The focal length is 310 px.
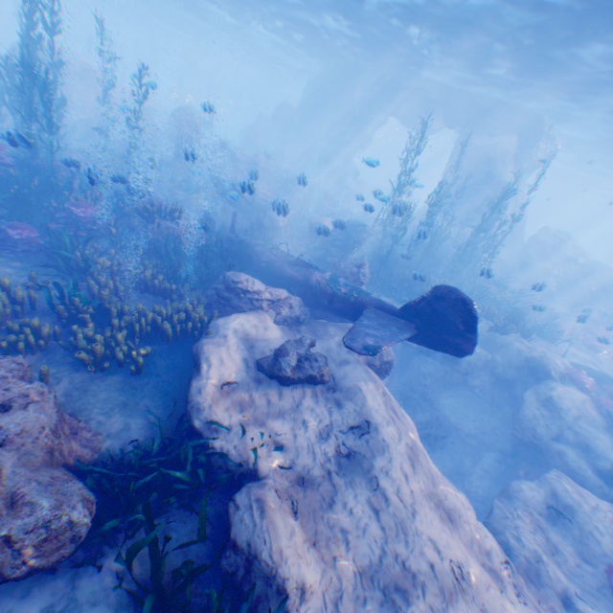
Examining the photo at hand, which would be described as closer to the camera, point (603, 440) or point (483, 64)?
point (603, 440)

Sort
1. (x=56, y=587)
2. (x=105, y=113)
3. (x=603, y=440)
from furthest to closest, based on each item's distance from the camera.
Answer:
1. (x=105, y=113)
2. (x=603, y=440)
3. (x=56, y=587)

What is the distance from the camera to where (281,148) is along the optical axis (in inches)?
1453

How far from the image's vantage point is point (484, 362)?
14.5 meters

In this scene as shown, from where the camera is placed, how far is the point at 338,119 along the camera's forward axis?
33000mm

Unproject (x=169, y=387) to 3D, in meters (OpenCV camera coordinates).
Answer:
(-3.08, 1.82, 6.88)

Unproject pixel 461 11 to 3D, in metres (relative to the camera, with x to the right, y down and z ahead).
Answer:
(7.25, -13.85, 14.37)

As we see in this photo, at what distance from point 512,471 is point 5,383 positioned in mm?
15873

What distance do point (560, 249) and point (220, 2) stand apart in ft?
116

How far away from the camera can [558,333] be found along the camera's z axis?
1911 cm

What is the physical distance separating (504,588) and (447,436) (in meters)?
10.9

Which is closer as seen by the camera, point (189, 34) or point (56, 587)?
point (56, 587)

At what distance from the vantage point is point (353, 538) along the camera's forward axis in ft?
15.8

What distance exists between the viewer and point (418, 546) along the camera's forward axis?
4758mm

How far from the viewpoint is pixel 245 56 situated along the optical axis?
1825 inches

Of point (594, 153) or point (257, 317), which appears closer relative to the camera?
point (257, 317)

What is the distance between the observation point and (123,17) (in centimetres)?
5200

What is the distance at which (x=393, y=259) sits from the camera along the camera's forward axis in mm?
18297

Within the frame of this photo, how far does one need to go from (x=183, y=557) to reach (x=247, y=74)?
268 feet

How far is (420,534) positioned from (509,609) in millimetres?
1639

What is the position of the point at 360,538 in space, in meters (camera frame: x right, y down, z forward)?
(0.85, 3.64, 4.80)

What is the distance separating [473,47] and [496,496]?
22294mm

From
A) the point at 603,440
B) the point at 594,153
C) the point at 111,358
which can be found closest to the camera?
the point at 111,358
